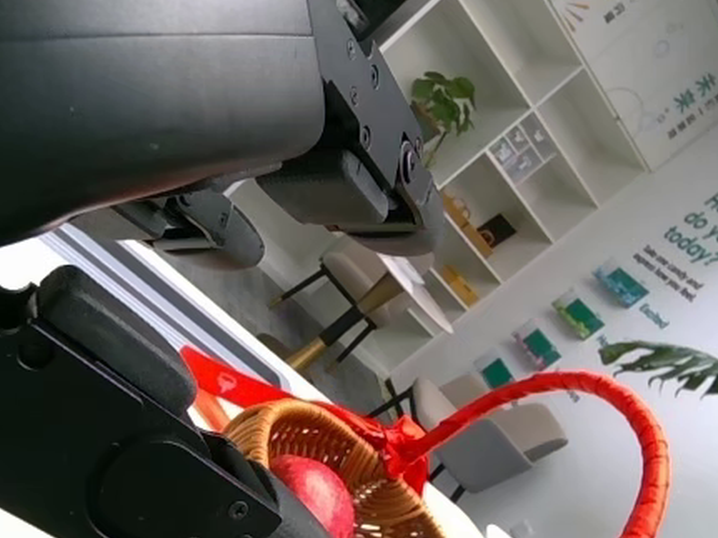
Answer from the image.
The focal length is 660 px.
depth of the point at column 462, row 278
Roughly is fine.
425 centimetres

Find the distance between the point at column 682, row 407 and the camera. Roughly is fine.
298 centimetres

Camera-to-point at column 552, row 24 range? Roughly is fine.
375 centimetres

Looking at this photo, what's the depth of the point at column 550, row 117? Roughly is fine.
409 centimetres

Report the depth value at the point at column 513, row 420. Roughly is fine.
341 centimetres

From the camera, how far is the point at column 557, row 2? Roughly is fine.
365 centimetres

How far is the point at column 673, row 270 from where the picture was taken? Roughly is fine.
351 centimetres

